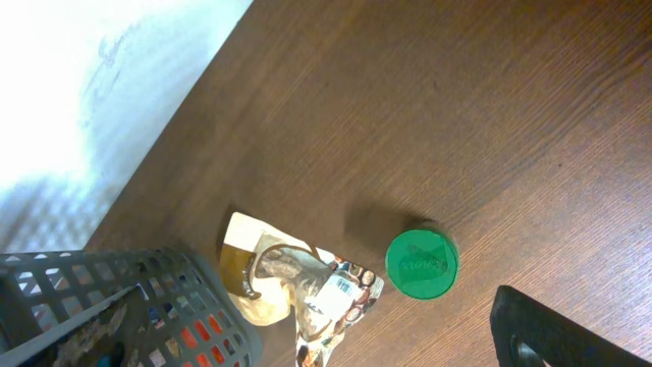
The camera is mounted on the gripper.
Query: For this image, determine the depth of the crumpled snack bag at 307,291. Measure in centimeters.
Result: 39.1
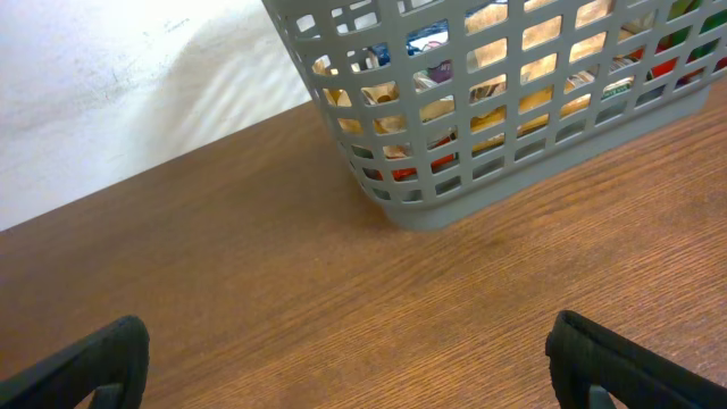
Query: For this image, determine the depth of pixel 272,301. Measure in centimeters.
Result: 31.4
